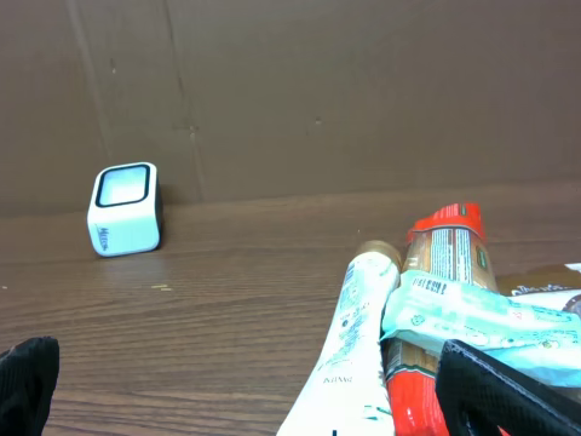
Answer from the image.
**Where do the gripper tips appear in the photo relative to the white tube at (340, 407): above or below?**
In the photo, the gripper tips are above the white tube at (340, 407).

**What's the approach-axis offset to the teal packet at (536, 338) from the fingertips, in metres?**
Still 0.116 m.

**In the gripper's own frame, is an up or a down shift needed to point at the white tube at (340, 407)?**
In the gripper's frame, the vertical direction toward the white tube at (340, 407) is down.

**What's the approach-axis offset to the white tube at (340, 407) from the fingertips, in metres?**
Still 0.100 m.

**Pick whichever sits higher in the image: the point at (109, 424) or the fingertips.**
In the image, the fingertips appear higher than the point at (109, 424).

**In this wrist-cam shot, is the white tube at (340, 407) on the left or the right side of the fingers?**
Going by the photo, right.

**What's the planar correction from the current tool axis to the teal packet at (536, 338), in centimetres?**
Shift 17.9 cm to the right and 9.7 cm down.

